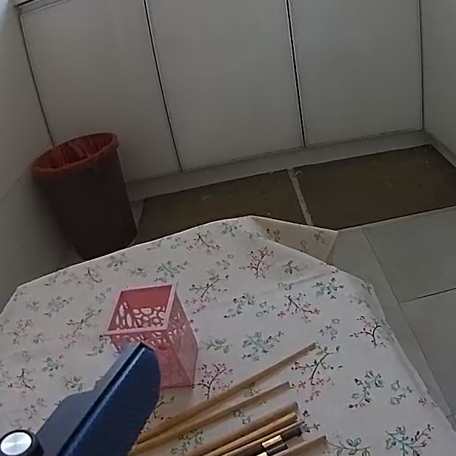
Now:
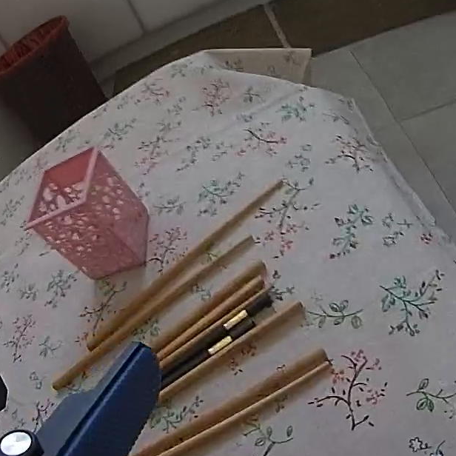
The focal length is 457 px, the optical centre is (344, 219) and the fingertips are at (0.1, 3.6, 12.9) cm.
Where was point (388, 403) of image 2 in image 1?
out of view
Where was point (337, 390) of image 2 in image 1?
out of view
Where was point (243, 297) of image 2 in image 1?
[278, 426]
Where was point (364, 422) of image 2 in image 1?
out of view
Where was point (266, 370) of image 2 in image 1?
out of view
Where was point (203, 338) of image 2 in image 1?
[242, 451]
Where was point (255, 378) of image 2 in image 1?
out of view
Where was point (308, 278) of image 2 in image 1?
[331, 420]
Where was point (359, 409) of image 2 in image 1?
out of view
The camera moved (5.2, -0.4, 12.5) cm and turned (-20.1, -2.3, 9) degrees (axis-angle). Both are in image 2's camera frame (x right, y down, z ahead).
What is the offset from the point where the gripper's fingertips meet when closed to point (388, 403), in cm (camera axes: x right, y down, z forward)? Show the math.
Match in image 1: out of view, so can't triangulate
Depth by eye ≈ 27.9 cm
Right of the camera ≈ 2.8 cm
Down from the camera ≈ 11.9 cm
Offset = (right, down, depth) − fingertips = (2.8, 11.9, 27.9) − (0.1, 3.6, 12.9) = (2.7, 8.3, 15.0) cm
Would the fingertips close on that exact spot? no
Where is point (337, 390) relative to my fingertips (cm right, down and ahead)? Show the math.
Match in image 1: out of view, so can't triangulate
Depth by eye ≈ 29.2 cm
Right of the camera ≈ -0.5 cm
Down from the camera ≈ 11.5 cm
Offset = (right, down, depth) − fingertips = (-0.5, 11.5, 29.2) − (0.1, 3.6, 12.9) = (-0.6, 7.9, 16.3) cm
Would the fingertips close on that exact spot? no
